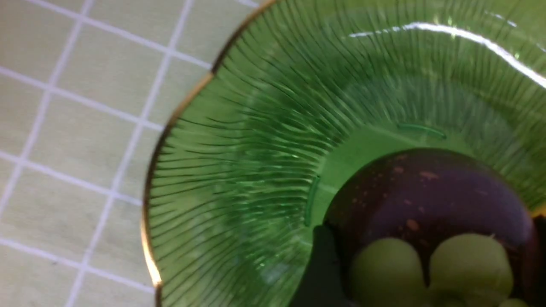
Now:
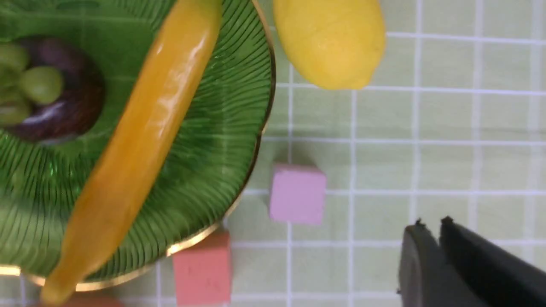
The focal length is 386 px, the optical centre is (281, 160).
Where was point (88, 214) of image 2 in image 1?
out of view
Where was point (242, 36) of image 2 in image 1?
out of view
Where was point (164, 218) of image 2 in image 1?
out of view
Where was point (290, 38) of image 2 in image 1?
out of view
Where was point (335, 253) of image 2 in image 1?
out of view
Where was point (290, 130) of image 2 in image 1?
out of view
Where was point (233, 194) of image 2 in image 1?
out of view
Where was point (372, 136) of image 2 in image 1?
out of view
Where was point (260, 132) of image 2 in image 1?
out of view
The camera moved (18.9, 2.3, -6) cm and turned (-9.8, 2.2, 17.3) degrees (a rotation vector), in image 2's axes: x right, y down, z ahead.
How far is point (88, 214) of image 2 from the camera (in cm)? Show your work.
Match in image 1: out of view, so can't triangulate
Depth by eye ≈ 23.0 cm
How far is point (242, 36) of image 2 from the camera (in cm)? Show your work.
Match in image 1: out of view, so can't triangulate
Depth by eye ≈ 26.0 cm
